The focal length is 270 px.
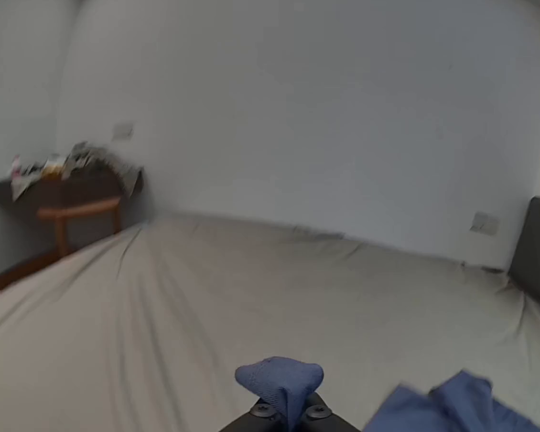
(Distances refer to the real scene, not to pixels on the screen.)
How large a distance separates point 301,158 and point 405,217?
616mm

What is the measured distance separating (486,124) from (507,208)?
0.480 m

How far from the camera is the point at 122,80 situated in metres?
1.523

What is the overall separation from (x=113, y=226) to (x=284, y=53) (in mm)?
1271

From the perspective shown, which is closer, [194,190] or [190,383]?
[190,383]

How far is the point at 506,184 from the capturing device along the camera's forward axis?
1117 millimetres

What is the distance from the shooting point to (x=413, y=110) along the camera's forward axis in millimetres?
1203

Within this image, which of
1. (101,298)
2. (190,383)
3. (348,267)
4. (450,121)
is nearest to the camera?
(190,383)

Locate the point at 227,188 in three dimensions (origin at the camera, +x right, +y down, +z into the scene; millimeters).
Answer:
(-235, -155, 1500)

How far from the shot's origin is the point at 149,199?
1627 millimetres

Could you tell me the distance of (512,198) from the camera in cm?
111.7

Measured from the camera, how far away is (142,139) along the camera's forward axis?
1.563 meters

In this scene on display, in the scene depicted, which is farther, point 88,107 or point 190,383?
point 88,107

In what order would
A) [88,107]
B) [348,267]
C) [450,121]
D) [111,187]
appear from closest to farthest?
[348,267] → [450,121] → [111,187] → [88,107]

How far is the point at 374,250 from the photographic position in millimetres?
1230

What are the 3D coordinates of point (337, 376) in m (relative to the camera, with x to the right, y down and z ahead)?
(0.121, 0.290, 0.424)

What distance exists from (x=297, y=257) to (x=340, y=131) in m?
0.704

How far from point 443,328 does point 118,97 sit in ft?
6.795

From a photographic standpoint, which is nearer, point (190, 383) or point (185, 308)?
point (190, 383)

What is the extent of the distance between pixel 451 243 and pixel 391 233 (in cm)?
35.5

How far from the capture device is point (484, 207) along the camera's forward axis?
117.7 cm

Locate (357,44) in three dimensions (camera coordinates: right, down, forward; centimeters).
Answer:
(41.5, -91.4, 121.0)

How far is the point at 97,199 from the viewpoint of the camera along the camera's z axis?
1260 mm
